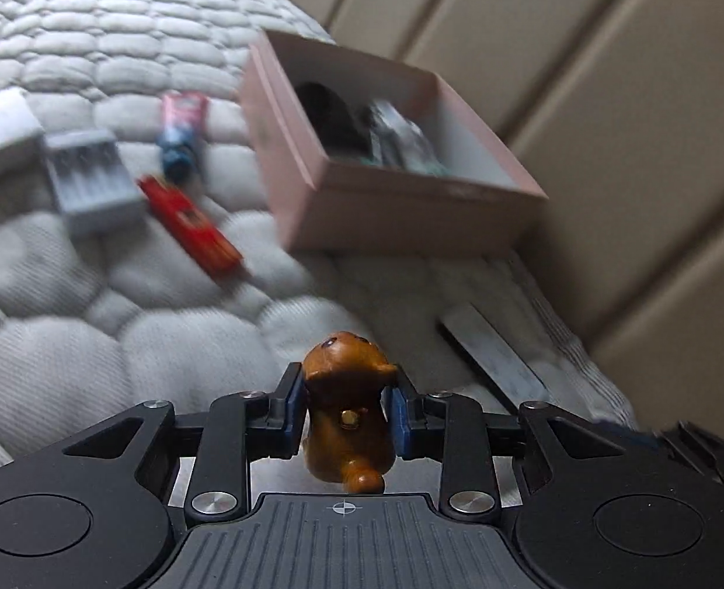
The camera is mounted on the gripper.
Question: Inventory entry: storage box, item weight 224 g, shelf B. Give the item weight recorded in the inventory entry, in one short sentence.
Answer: The recorded item weight is 224 g.

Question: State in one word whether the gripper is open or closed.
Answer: Closed

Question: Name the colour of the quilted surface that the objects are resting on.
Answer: Pale grey-white

Question: Not the pixel distance, the real one: how far is the red flat pack at pixel <190, 224> from the small brown bear figurine at pixel <348, 413>? (in cm) Round it. Digits only.
Answer: 15

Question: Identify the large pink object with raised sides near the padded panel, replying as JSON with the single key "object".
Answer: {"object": "open box"}

